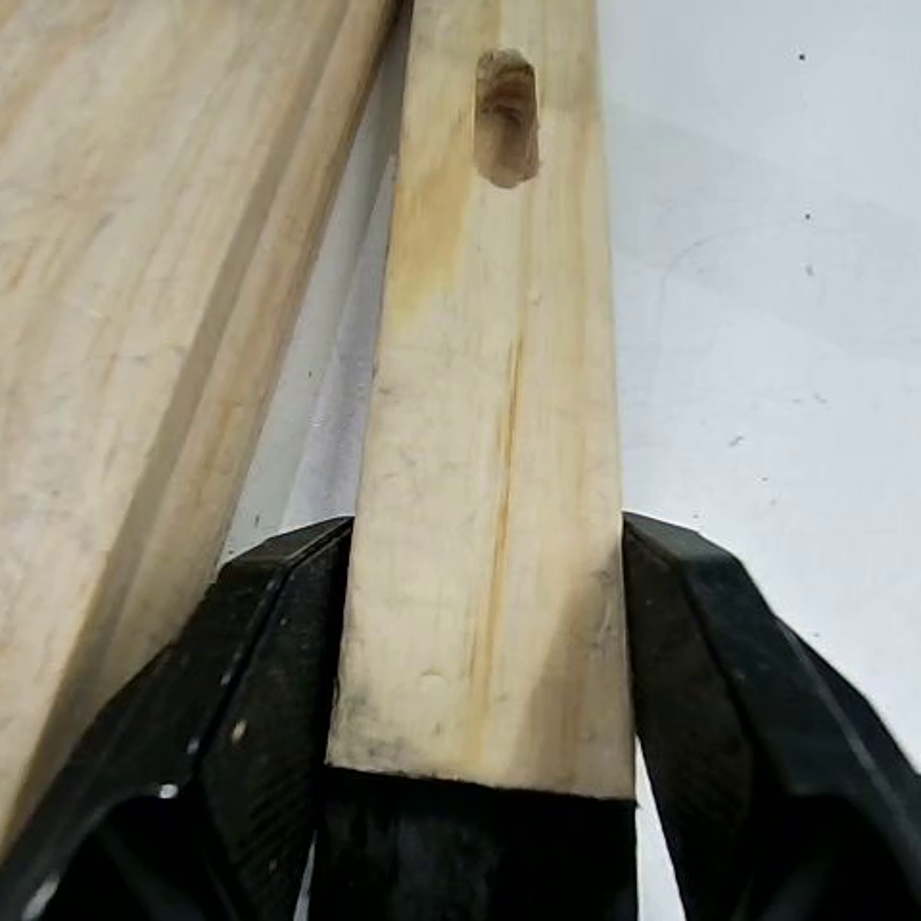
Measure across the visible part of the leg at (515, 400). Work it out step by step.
Physical size ≈ 3.9 cm
Opposite edges: (373, 400), (616, 400)
Apparent size = 616 - 373 = 243 px
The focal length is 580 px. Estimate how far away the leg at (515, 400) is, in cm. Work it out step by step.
Depth = focal length × physical size / apparent size = 580 × 3.9 / 243 = 9.3 cm
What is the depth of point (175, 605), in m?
0.09
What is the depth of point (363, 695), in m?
0.08
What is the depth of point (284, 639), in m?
0.07
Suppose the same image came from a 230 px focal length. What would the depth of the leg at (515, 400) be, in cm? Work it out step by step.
Depth = focal length × physical size / apparent size = 230 × 3.9 / 243 = 3.7 cm
